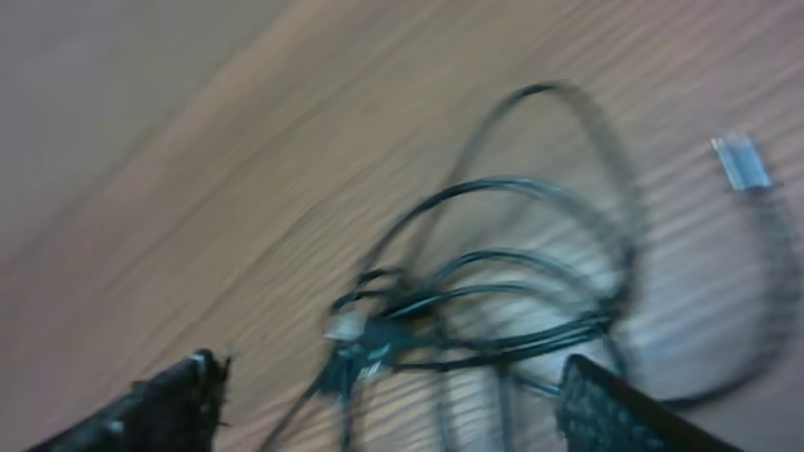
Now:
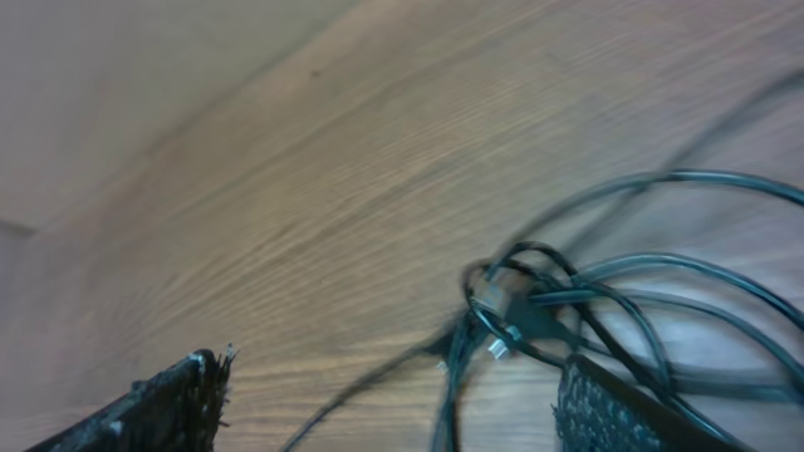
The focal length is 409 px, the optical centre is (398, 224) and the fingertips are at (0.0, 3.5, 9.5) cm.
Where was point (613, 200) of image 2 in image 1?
[422, 218]
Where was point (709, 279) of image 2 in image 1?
[516, 263]
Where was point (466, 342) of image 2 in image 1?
[347, 375]
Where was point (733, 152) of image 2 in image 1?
[499, 160]
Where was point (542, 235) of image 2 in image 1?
[386, 259]
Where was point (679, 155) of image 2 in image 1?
[451, 173]
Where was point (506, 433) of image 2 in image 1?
[402, 445]
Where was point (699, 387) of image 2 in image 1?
[525, 352]
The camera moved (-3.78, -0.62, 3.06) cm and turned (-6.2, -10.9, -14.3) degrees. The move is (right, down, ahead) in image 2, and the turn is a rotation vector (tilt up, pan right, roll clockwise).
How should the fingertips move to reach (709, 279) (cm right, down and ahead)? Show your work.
In image 1: (516, 263)
Lens distortion: small
Corrected for the turn = (516, 263) rotated by (6.2, 10.9, 14.3) degrees = (595, 260)
Parallax in x = 595 - 709 = -114 px
Pixels from centre = 595 - 398 = 197 px
Depth = (focal length * move right - pixels from centre * move ahead) / parallax = (409 * (-3.78) - 197 * 3.06) / (-114) = (-1546.02 - 602.82) / (-114) = -2148.84 / (-114) = 18.8 cm
Right of the camera = (x - centre x) * depth / focal length = (709 - 398) * 18.8 / 409 = 14.3 cm
Down from the camera = (y - centre y) * depth / focal length = (279 - 224) * 18.8 / 409 = 2.5 cm
Offset = (right, down, depth) - fingertips = (14.3, 2.5, 18.8) - (0.0, 3.5, 9.5) = (14.3, -1.0, 9.3) cm
Is that point where the fingertips would close? no
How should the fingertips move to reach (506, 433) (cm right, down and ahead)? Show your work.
In image 1: (402, 445)
Lens distortion: small
Corrected for the turn = (402, 445) rotated by (6.2, 10.9, 14.3) degrees = (430, 396)
Parallax in x = 430 - 506 = -76 px
Pixels from centre = 430 - 398 = 32 px
Depth = (focal length * move right - pixels from centre * move ahead) / parallax = (409 * (-3.78) - 32 * 3.06) / (-76) = (-1546.02 - 97.92) / (-76) = -1643.94 / (-76) = 21.6 cm
Right of the camera = (x - centre x) * depth / focal length = (506 - 398) * 21.6 / 409 = 5.7 cm
Down from the camera = (y - centre y) * depth / focal length = (433 - 224) * 21.6 / 409 = 11.0 cm
Offset = (right, down, depth) - fingertips = (5.7, 11.0, 21.6) - (0.0, 3.5, 9.5) = (5.7, 7.5, 12.1) cm
Is that point where the fingertips would close? no
